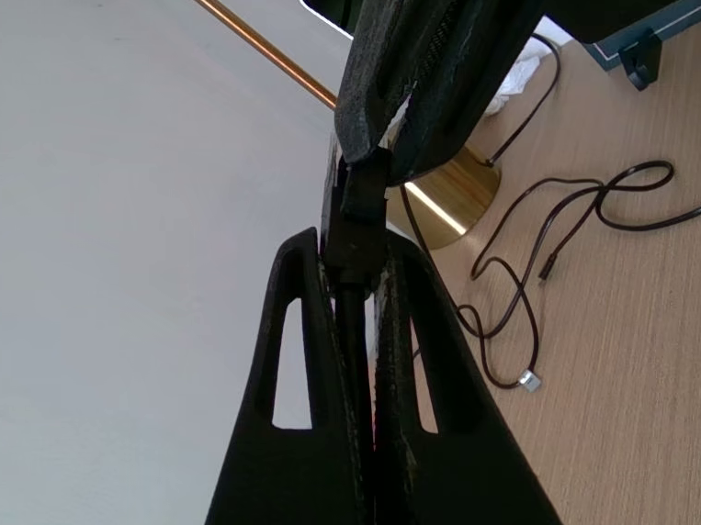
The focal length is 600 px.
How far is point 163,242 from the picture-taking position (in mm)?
548

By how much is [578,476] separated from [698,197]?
212mm

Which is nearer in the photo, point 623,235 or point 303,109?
point 623,235

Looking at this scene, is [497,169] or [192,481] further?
[497,169]

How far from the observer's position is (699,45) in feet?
1.744

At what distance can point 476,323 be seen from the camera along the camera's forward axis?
1.769 ft

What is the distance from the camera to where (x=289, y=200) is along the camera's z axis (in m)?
0.639

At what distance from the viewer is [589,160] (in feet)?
1.821

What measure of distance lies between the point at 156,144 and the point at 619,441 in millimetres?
466

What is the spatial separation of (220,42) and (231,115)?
92mm

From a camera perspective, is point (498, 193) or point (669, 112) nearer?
point (669, 112)

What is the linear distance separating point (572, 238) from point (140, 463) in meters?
0.400

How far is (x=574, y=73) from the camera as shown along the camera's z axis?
66.6 cm

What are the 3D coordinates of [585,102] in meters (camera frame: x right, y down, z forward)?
(0.230, -0.158, 0.618)

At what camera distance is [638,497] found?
329 mm

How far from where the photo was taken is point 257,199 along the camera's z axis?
618mm

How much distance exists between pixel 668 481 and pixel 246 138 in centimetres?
48.5

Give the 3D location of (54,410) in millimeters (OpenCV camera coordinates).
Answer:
(-235, 118, 451)

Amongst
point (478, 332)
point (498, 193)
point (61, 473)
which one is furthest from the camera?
point (498, 193)

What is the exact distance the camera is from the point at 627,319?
0.412 m

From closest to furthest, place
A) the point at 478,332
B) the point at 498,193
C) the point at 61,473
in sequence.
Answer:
the point at 61,473 < the point at 478,332 < the point at 498,193

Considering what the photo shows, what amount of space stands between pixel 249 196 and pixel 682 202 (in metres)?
0.379

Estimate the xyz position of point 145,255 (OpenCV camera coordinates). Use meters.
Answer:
(-0.189, -0.006, 0.535)
